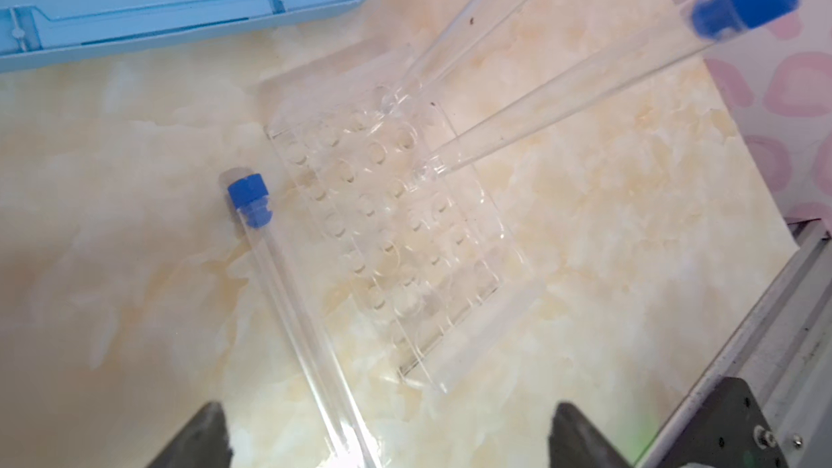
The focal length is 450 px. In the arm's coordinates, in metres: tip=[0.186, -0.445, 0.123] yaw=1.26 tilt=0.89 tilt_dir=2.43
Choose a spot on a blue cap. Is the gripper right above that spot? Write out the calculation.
Blue cap: at (248, 193)
Where the gripper would land: (263, 385)
Error right in the picture ~ -0.014 m
Error up in the picture ~ 0.073 m
Picture right, in the arm's axes = (cos(yaw), sin(yaw)) = (cos(1.26), sin(1.26)) = (0.306, 0.952)
Picture up, in the arm's axes = (-sin(yaw), cos(yaw)) = (-0.952, 0.306)
Move = error right * picture right + error up * picture up = -0.014 * (0.306, 0.952) + 0.073 * (-0.952, 0.306) = (-0.074, 0.009) m
Goal = tip + move = (0.186, -0.445) + (-0.074, 0.009) = (0.112, -0.436) m
Distance to move = sqrt((-0.074)**2 + 0.009**2) = 0.075 m
Lined up (within 0.02 m)? 0.075 >= 0.02, so no
